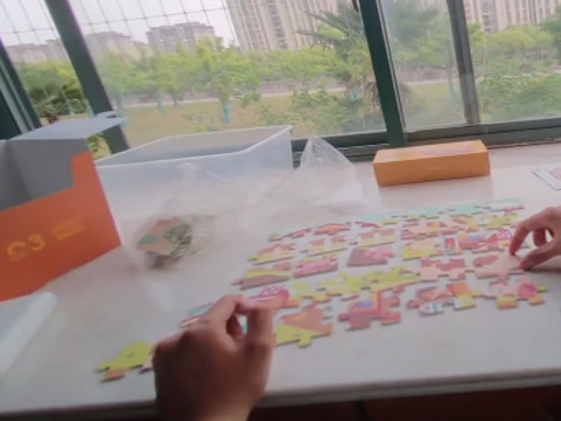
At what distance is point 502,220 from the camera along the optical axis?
57.7 cm

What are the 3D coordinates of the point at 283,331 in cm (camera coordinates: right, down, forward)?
(1.1, 15.0, 48.8)

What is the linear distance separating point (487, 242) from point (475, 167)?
1.015ft

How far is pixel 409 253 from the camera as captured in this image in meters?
0.560

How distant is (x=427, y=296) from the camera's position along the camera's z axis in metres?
0.464

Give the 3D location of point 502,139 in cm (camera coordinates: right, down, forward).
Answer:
(51.2, -20.9, 93.3)

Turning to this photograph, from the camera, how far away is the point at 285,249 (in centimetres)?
67.0

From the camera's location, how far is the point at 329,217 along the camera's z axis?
0.751 m

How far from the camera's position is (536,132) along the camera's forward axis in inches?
35.92

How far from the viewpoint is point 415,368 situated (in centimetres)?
38.5

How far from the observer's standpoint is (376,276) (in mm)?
531

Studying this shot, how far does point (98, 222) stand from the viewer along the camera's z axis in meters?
0.813

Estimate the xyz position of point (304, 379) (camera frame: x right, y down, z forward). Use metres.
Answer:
(0.027, 0.181, 0.426)
